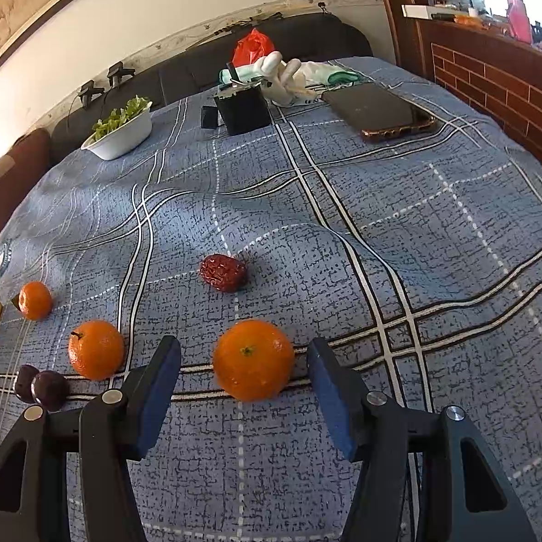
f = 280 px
How far does the blue plaid counter at (453, 237) lie from the point of view of this shot?

About 12.2 cm

For a two-finger grasp, how wide is the orange at (254, 361)?

About 3.5 cm

